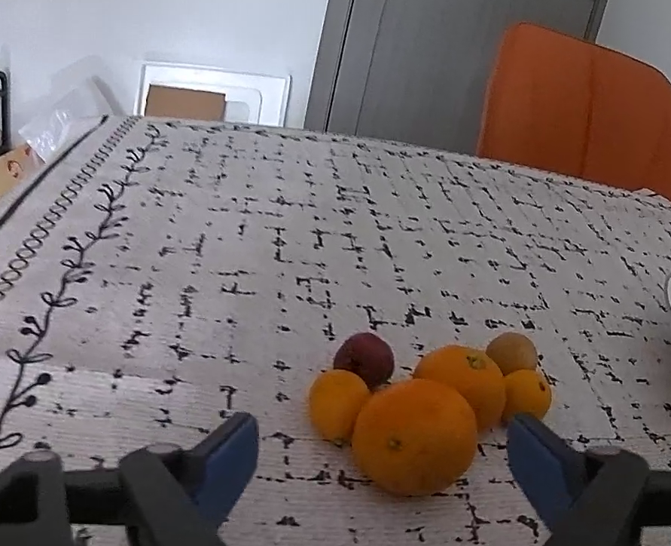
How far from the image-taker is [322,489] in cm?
18.4

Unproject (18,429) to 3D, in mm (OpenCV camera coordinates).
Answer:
(-117, 55, 175)

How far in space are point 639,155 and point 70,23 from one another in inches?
62.85

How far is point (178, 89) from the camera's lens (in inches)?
62.56

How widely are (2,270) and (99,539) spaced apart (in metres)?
0.17

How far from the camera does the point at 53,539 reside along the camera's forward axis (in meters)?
0.06

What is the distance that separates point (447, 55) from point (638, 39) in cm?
60.3

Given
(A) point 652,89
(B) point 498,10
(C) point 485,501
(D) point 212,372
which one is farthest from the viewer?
(B) point 498,10

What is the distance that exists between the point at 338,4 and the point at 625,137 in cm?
102.4

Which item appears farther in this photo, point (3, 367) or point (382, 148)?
point (382, 148)

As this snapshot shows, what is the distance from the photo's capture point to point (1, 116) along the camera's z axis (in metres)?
1.55

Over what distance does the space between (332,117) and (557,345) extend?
60.43 inches

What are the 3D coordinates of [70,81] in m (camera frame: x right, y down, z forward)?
(-0.854, -0.608, 1.572)

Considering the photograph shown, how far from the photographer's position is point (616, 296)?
1.122 ft

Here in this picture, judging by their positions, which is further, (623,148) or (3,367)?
(623,148)

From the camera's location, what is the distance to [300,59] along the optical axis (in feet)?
5.34

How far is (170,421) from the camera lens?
0.642 ft

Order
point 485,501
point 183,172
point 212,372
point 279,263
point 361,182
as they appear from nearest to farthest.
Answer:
point 485,501 → point 212,372 → point 279,263 → point 183,172 → point 361,182

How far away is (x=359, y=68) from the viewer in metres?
1.65

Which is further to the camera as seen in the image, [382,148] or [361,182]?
[382,148]

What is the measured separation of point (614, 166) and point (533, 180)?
16.54 inches

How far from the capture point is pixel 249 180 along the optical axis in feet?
1.30

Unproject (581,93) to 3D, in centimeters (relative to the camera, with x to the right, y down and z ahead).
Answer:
(38.9, -29.3, 80.8)
